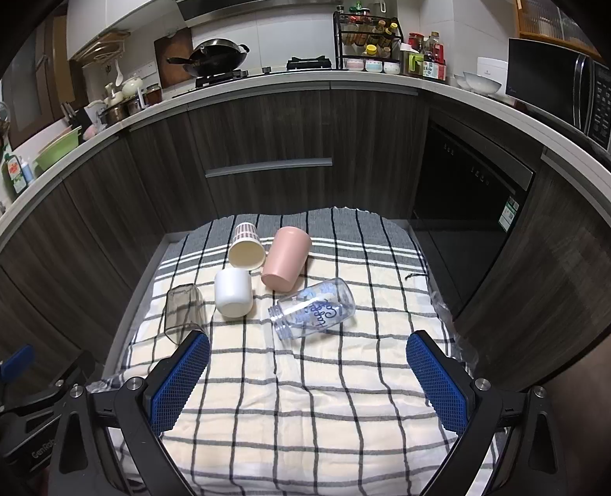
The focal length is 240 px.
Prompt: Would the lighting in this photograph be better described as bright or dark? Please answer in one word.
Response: Bright

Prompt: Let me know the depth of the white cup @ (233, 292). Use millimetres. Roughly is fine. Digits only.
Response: 368

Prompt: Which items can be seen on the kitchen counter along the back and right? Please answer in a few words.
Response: Wok, stove, condiment rack, bowls, microwave

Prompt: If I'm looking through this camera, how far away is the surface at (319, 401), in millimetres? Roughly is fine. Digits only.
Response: 281

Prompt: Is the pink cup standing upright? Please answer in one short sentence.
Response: No, the pink cup is lying on its side.

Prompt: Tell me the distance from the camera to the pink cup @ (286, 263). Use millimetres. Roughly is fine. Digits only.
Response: 408

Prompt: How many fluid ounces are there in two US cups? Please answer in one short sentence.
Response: Two US cups contain 16 US fluid ounces.

